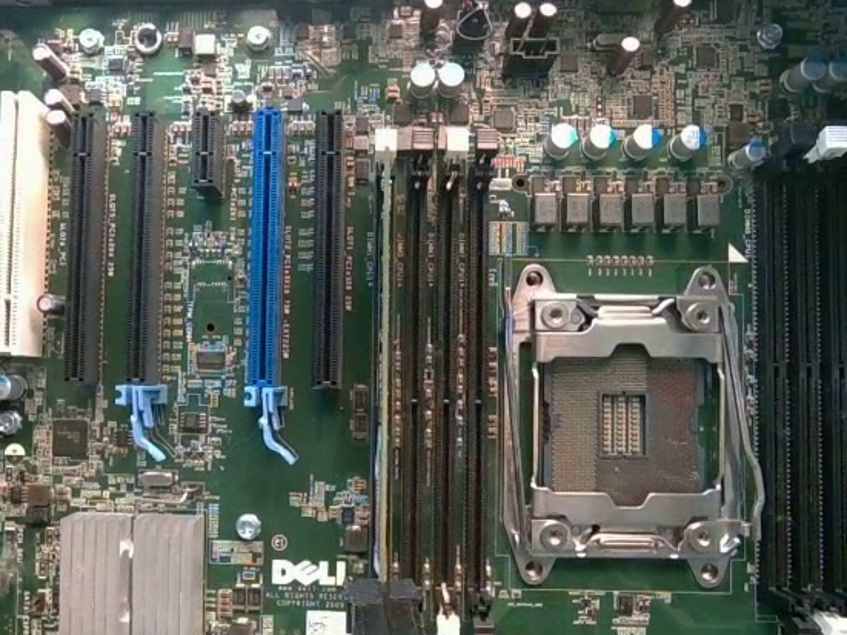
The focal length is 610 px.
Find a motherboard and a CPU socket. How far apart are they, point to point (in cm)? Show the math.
Motherboard: pixel (335, 295), depth ≈ 19.4 cm
CPU socket: pixel (629, 457), depth ≈ 19.3 cm
Offset in the image plane ≈ 10.7 cm
Depth offset = 19.4 − 19.3 = 0.1 cm
Straight-line distance = √(offset in the image plane² + depth offset²) = √(10.7² + 0.1²) = 10.7 cm
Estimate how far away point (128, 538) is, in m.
0.193
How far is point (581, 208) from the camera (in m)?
0.194
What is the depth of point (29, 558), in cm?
20.2
